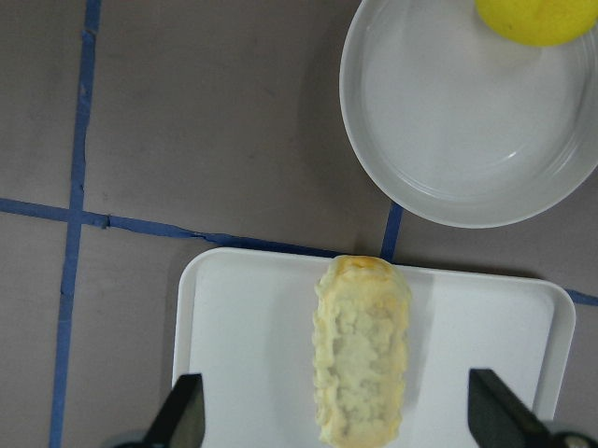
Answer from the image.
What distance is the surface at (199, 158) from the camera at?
approx. 32.0 cm
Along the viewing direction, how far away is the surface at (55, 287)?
approx. 33.4 cm
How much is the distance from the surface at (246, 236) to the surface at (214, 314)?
approx. 6.6 cm
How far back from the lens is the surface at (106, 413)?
approx. 35.2 cm
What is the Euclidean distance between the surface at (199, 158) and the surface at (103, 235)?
approx. 9.4 cm
